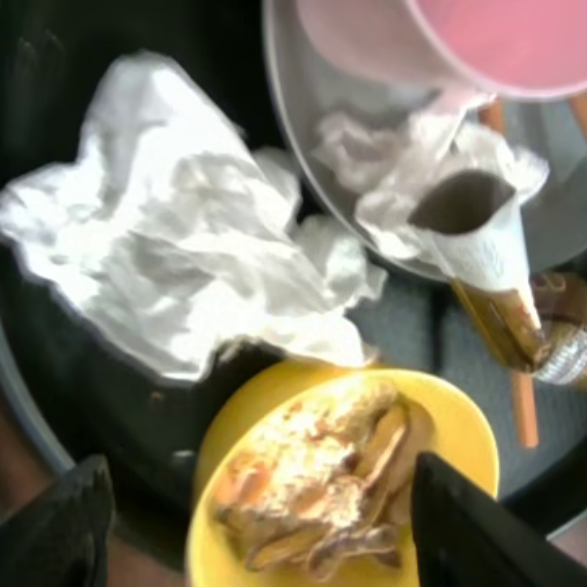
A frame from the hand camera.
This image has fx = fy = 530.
<question>For the bowl @ (294, 380), what's the left/right correction for the gripper? Reply in plain English.</question>
<answer>It comes to 1.1 centimeters right.</answer>
<question>fingertips to the pink cup @ (534, 49) under 5 centimeters? Write 1 for yes and 0 for no.</question>
<answer>0</answer>
<question>How much must you move, and which ways, to put your fingers on the shallow black tray @ (44, 43)? Reply in plain English.</question>
<answer>I'd say 6.6 centimeters left, 7.1 centimeters up and 10.5 centimeters forward.</answer>
